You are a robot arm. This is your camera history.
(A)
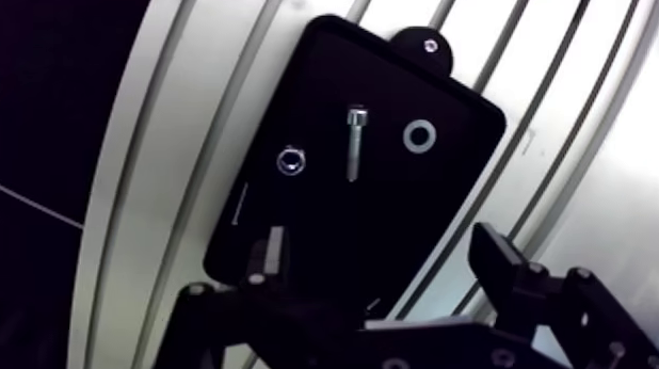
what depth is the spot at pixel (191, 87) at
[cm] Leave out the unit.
25.0
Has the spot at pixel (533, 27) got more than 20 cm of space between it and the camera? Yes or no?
Yes.
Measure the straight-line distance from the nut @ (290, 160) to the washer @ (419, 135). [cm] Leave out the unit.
8.8
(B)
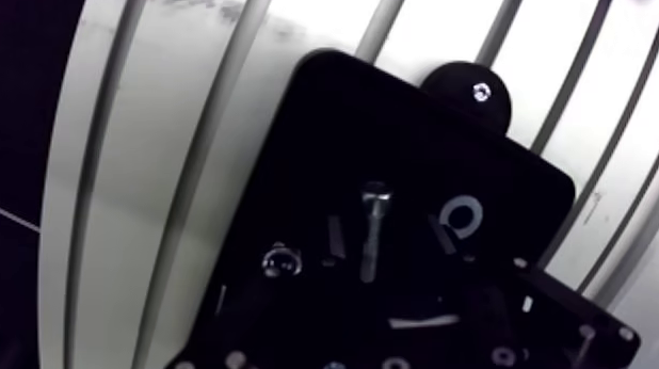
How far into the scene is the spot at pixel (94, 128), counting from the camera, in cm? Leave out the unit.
16.9
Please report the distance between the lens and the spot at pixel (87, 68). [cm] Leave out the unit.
15.5
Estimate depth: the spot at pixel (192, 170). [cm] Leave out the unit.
18.4
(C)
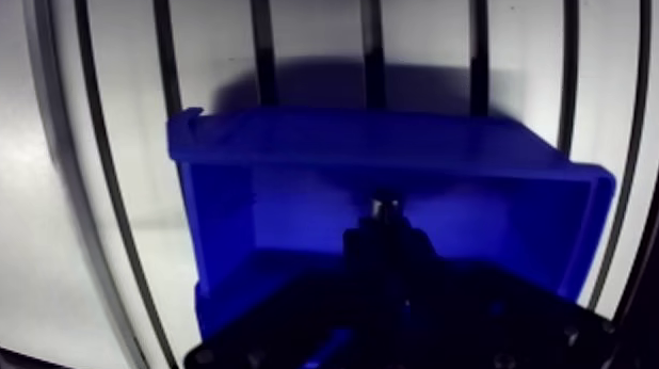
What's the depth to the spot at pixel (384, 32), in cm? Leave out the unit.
17.5
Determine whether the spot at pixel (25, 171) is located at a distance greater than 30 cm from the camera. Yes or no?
No.
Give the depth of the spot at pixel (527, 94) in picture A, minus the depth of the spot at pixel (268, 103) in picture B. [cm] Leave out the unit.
10.4
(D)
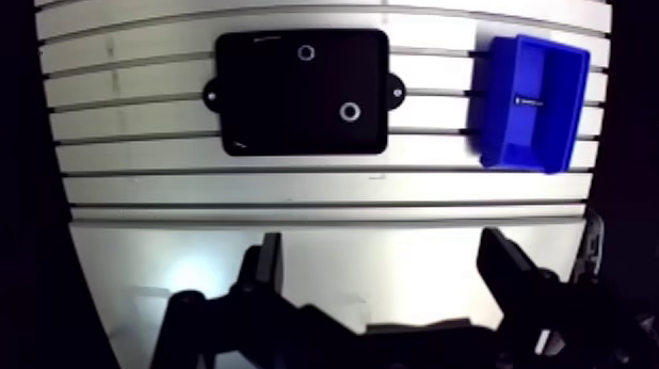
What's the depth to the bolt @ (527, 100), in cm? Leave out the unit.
47.7
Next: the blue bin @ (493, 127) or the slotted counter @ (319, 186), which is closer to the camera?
blue bin
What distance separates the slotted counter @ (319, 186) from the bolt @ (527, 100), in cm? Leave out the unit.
29.6
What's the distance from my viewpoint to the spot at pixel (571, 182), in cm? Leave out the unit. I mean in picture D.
53.1
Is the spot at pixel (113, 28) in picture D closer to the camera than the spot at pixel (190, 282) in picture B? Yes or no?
No.
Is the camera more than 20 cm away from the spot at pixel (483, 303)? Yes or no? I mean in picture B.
No.
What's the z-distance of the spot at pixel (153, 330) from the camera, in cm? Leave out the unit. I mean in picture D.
61.5
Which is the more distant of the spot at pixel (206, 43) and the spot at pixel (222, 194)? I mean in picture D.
spot at pixel (222, 194)
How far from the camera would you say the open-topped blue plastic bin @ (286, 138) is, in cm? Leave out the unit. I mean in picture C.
14.1
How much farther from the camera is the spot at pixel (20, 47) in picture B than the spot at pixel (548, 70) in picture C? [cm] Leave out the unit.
74.4
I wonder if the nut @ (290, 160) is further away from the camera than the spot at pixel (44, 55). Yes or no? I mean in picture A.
No.
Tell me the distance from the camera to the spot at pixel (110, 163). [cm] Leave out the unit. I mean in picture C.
21.4
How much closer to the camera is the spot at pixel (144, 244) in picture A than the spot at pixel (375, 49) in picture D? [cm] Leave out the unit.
16.5
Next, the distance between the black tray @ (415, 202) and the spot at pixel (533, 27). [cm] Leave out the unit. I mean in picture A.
15.8
